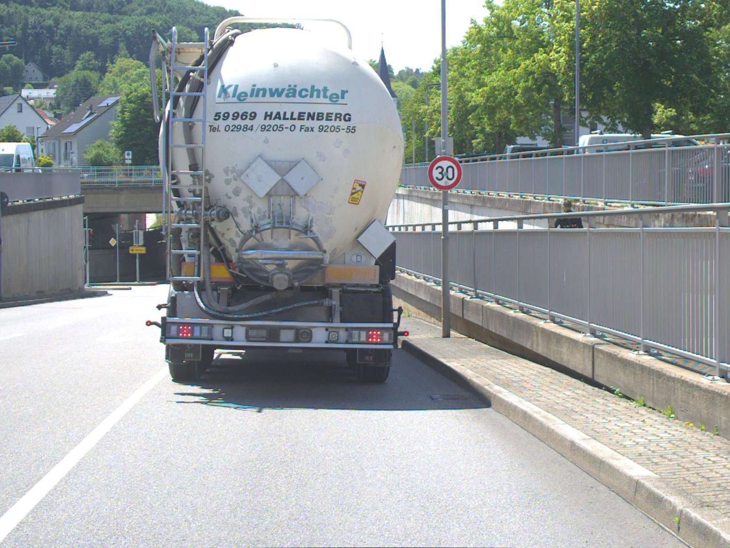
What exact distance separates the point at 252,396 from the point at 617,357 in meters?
3.93

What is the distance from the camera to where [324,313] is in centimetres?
1597

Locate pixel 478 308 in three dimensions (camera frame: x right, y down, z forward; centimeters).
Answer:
(189, 58, 2600)

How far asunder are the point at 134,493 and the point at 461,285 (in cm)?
2133

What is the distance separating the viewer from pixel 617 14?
3853 centimetres

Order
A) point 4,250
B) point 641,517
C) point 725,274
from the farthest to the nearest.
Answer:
point 4,250
point 725,274
point 641,517

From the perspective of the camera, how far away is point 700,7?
1529 inches

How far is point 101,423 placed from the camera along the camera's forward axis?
13.5 meters

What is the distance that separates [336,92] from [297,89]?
381 millimetres

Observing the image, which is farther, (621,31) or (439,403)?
(621,31)

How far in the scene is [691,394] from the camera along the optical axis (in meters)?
12.0

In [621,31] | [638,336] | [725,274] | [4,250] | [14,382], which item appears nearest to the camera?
[725,274]

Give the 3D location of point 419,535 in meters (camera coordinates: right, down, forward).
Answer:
(0.29, 1.37, 8.24)

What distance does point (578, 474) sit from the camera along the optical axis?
10.6 metres

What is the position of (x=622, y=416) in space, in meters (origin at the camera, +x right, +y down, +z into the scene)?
(2.11, 1.16, 12.82)

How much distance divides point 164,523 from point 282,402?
23.2ft

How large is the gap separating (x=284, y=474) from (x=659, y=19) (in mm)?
30142

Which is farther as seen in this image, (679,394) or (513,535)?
(679,394)

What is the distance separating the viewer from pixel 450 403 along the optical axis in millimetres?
15969

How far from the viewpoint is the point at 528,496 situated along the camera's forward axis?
9.59 meters

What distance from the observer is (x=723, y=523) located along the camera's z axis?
7848mm

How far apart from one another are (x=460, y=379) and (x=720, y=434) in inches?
317

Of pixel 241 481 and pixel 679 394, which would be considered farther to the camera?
pixel 679 394
